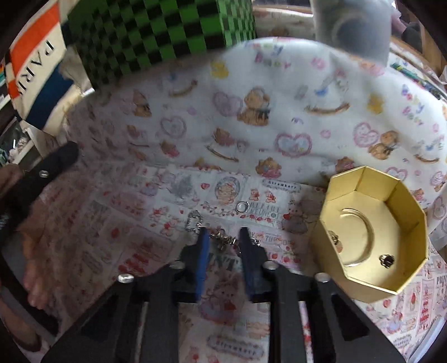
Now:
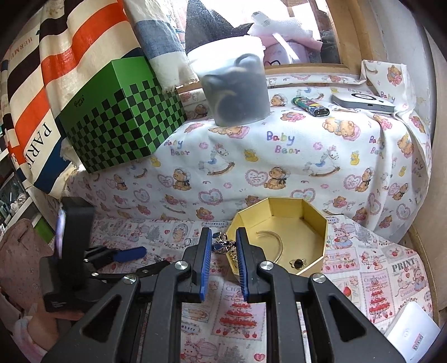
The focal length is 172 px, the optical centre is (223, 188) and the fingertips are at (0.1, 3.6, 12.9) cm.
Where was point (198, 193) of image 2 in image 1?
[276, 135]
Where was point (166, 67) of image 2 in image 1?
out of view
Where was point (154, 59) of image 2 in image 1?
out of view
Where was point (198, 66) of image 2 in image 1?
out of view
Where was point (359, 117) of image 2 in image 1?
out of view
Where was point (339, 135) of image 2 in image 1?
out of view
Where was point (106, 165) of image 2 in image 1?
[126, 70]
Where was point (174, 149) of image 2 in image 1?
[264, 54]
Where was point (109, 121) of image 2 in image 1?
out of view
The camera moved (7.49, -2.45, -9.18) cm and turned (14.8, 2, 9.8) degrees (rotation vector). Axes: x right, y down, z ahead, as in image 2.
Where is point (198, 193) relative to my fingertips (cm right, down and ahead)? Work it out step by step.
Same point in image 1: (276, 135)
Lens distortion: small
With the camera's turn undone = (276, 135) rotated by (-14.8, -2, -9.8) degrees = (262, 174)
Shift in x = 262 - 198 = 64 px
Pixels from centre = 262 - 223 = 39 px
Depth = (focal length * move right - pixels from centre * move ahead) / shift = (172 * 7.49 - 39 * (-9.18)) / 64 = (1288.28 - (-358.02)) / 64 = 1646.3 / 64 = 25.7 cm
Right of the camera ≈ -3.9 cm
Down from the camera ≈ 0.8 cm
Offset = (right, down, depth) - fingertips = (-3.9, 0.8, 25.7) - (0.1, 3.6, 12.9) = (-4.0, -2.8, 12.8) cm
If I closed now, would that point be between the fingertips? no
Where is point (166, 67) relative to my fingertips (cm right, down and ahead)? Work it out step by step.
Same point in image 1: out of view, so can't triangulate
Depth ≈ 17.8 cm
Right of the camera ≈ -7.7 cm
Down from the camera ≈ -16.1 cm
Offset = (right, down, depth) - fingertips = (-7.7, -16.1, 17.8) - (0.1, 3.6, 12.9) = (-7.8, -19.7, 4.9) cm
If I closed now, would that point be between the fingertips? no
